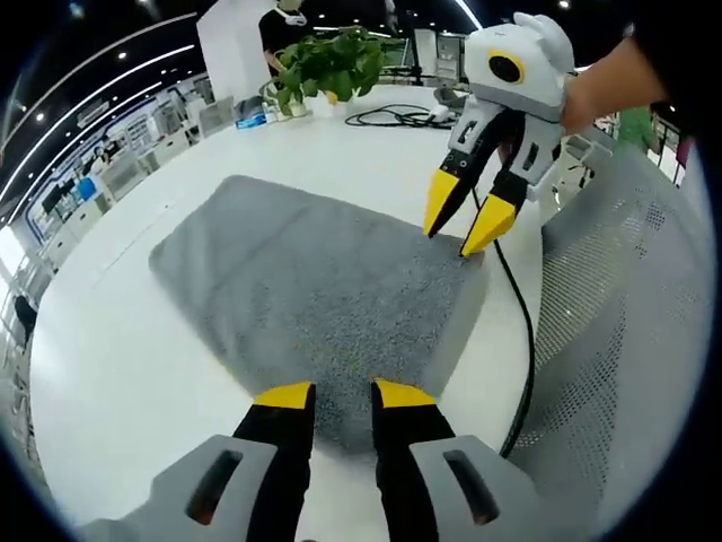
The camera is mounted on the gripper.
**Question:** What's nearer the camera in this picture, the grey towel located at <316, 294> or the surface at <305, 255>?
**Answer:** the grey towel located at <316, 294>

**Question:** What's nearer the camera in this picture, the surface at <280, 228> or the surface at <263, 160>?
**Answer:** the surface at <280, 228>

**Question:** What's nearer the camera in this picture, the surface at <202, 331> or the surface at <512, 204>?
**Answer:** the surface at <512, 204>

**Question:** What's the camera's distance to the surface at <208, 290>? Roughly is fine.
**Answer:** about 20cm

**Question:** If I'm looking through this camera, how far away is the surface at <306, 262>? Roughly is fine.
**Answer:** about 21cm

